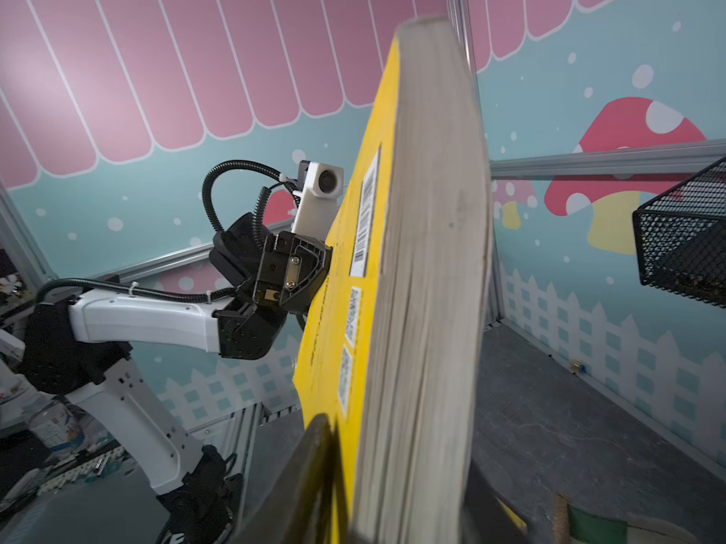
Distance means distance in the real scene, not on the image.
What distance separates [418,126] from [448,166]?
0.035 feet

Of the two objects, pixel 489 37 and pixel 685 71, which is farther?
pixel 489 37

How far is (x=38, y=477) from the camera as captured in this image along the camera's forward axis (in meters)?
0.785

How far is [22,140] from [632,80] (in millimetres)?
1060

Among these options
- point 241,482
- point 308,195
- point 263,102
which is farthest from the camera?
point 263,102

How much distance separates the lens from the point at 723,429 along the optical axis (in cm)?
42.0

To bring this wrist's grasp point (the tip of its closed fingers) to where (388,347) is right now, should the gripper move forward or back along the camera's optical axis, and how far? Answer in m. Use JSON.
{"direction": "back", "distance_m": 0.034}

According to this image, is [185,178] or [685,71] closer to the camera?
[685,71]

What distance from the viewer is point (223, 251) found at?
13.89 inches

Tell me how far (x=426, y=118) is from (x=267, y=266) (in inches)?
10.16

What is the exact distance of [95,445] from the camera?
822mm

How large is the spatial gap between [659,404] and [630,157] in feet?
1.317

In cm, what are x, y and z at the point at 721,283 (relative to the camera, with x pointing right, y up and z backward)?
(30.5, -0.9, -23.9)

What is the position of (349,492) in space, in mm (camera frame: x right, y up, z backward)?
(-2, -41, -62)

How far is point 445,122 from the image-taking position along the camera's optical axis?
0.065 m

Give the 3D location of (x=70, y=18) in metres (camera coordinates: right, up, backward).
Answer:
(-0.537, 0.436, -0.582)

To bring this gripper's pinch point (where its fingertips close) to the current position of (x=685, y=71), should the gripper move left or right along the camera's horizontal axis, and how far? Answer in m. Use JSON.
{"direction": "right", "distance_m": 0.403}

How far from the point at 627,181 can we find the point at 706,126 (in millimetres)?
116

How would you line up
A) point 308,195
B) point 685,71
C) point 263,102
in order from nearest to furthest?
point 308,195, point 685,71, point 263,102

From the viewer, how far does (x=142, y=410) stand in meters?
0.453

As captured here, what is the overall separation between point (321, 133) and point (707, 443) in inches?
34.51

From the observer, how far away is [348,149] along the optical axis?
72.6 centimetres

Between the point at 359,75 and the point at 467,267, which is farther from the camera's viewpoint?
the point at 359,75

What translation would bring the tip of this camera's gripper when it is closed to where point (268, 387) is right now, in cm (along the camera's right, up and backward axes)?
(-25.6, -23.8, -74.5)

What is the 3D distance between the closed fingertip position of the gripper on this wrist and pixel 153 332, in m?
0.371

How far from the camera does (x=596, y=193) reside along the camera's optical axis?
1.691 ft

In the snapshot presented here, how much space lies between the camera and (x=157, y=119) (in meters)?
0.645
